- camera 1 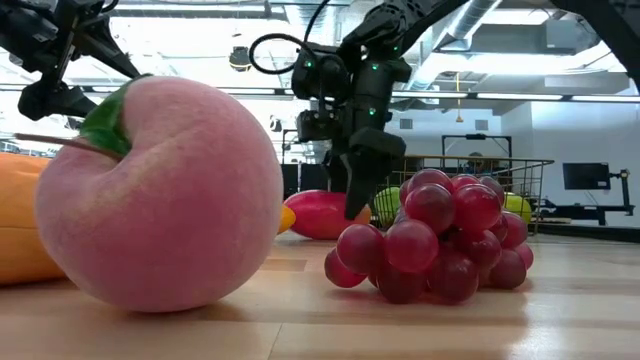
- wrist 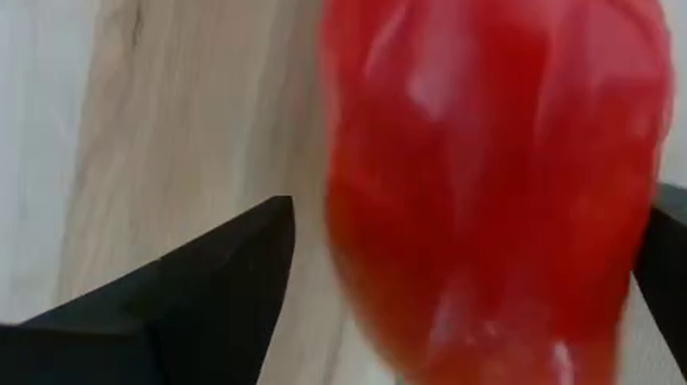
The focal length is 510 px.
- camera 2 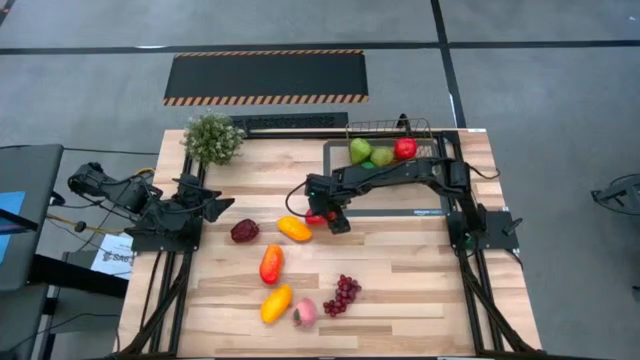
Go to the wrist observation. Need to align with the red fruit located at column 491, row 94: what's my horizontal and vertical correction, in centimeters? Right 0.4 centimeters; up 3.1 centimeters
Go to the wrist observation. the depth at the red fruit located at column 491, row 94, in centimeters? 8.5 centimeters
